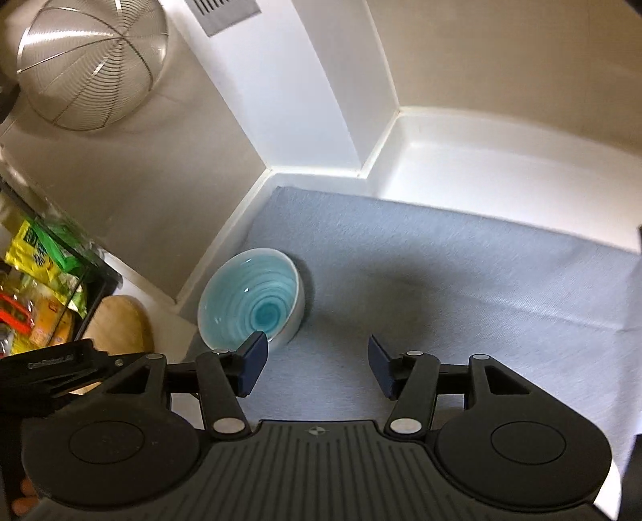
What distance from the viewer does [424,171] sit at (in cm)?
34.9

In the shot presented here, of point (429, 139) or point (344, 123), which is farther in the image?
point (429, 139)

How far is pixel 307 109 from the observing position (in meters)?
0.28

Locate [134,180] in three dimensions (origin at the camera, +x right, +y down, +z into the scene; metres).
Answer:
(-0.176, -0.086, 0.243)

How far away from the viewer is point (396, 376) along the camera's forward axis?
0.09 metres

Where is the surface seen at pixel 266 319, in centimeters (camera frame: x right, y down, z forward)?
(-5.2, 5.3, 30.9)

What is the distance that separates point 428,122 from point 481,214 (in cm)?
15.4

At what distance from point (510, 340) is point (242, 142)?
36.1 centimetres

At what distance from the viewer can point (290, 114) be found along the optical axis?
29.0cm

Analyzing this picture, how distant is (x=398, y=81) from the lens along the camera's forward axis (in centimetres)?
32.9

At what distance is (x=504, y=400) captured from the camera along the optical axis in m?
0.06

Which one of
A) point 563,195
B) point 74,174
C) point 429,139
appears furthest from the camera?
point 429,139

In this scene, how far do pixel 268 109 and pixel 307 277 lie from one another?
7.48 inches

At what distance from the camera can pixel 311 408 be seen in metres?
0.25

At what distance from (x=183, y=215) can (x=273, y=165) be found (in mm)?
138

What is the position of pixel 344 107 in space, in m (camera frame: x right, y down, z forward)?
(0.027, -0.161, 0.269)

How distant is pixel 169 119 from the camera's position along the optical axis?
0.25 metres

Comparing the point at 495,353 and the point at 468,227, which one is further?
the point at 468,227

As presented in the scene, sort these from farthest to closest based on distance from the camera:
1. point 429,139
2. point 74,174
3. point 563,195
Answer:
point 429,139 > point 563,195 > point 74,174

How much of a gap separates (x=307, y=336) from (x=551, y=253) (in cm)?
25.9

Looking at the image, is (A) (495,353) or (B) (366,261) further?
(B) (366,261)

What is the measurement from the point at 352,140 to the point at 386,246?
0.383ft

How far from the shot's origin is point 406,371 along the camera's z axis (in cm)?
9.2
